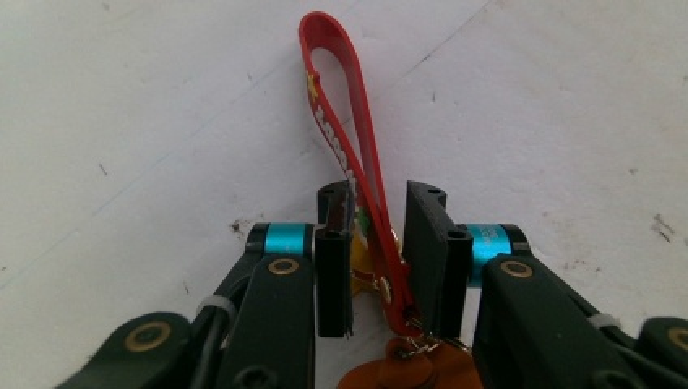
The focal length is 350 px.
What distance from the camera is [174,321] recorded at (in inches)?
2.28

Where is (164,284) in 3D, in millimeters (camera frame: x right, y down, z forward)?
(-62, 31, 122)

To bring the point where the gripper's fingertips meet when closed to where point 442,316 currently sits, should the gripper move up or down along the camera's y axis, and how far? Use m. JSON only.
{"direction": "down", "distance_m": 0.019}

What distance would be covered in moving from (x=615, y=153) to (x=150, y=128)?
0.559 ft

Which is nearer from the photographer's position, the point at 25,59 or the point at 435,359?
the point at 435,359

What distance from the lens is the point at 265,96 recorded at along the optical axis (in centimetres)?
13.4

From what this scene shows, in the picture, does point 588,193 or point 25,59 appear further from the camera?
point 25,59

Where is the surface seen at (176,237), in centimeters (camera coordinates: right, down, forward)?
(-6.0, 1.5, 12.5)

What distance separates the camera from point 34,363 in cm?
11.9

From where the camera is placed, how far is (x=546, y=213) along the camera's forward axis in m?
0.121

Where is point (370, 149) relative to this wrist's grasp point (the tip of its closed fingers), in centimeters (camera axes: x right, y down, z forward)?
(-0.1, -2.2, 0.4)

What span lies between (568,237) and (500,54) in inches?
2.80

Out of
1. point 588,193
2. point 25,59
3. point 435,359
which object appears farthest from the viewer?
point 25,59

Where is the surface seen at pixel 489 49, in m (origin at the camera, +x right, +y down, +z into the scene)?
(0.055, -0.055, 0.133)

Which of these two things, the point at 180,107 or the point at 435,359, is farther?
the point at 180,107

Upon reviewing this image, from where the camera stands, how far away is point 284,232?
3.21 inches

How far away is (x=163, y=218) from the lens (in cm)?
12.6

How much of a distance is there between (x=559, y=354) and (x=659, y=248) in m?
0.101

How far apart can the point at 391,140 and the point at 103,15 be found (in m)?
0.130

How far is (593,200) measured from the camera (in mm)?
121

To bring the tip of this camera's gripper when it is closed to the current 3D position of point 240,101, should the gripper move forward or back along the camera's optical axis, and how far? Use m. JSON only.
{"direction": "forward", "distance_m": 0.020}

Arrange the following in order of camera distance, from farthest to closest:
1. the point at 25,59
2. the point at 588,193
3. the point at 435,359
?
the point at 25,59 → the point at 588,193 → the point at 435,359

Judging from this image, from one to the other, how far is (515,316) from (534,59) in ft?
0.366

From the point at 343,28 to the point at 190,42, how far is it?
0.061 m

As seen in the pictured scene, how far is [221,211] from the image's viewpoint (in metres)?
0.126

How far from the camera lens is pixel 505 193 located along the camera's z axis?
0.402 ft

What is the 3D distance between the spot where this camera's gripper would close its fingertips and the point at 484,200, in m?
0.041
